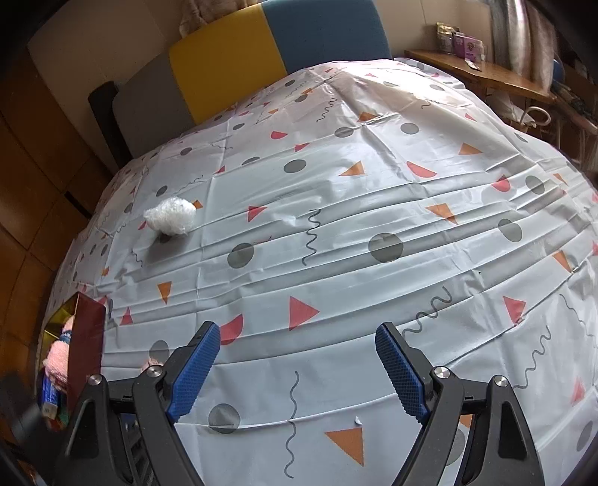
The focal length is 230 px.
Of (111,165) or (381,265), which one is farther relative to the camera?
(111,165)

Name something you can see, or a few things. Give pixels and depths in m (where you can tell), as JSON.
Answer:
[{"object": "light blue cloth", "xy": [374, 209], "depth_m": 0.210}, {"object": "scrunchie", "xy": [151, 363]}]

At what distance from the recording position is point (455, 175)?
0.664 feet

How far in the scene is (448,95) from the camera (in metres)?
0.26

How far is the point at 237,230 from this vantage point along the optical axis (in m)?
0.25

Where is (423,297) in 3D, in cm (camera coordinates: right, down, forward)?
(9.6, 2.8, 15.5)

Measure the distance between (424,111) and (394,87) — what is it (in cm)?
7.8

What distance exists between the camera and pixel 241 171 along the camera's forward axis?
31.9 centimetres

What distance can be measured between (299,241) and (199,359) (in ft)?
0.49

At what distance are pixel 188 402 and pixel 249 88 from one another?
33.18 inches

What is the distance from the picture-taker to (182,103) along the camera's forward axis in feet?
2.04

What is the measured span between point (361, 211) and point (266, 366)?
0.534 feet

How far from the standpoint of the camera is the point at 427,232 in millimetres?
181

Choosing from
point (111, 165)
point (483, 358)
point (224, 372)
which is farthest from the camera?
point (111, 165)

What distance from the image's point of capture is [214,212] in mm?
279

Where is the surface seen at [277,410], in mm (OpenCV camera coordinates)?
(-15, 108, 141)

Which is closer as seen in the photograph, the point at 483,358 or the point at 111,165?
the point at 483,358

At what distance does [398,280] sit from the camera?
0.17m
